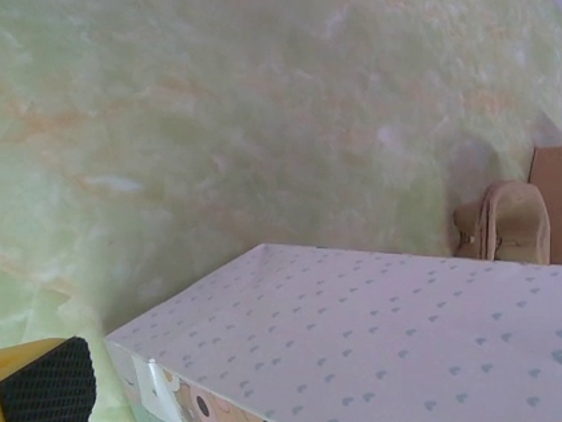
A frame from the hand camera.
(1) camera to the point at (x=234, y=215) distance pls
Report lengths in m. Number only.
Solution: 0.336
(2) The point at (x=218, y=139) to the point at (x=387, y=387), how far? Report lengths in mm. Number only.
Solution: 202
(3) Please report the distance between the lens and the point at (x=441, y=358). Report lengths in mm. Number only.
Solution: 172
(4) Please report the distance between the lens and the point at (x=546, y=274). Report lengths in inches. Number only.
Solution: 7.5
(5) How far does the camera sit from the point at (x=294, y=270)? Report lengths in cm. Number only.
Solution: 28.1
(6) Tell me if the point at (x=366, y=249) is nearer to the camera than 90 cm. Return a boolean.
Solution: True
